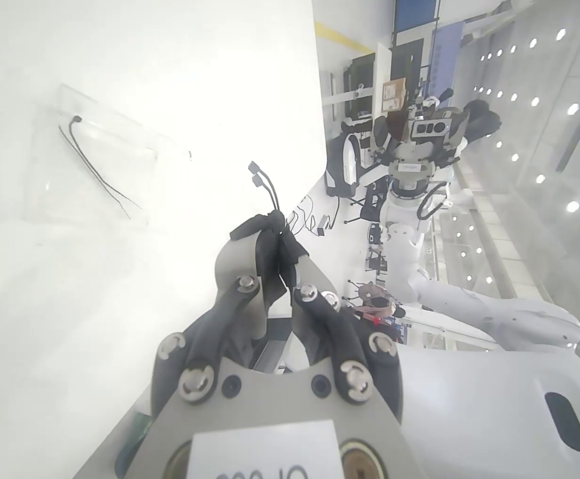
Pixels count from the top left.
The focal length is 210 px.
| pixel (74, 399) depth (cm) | 18.6 |
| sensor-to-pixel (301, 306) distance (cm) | 8.6 |
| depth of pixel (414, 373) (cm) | 42.3 |
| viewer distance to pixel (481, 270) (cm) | 505.0 |
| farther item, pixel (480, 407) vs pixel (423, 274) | pixel (423, 274) |
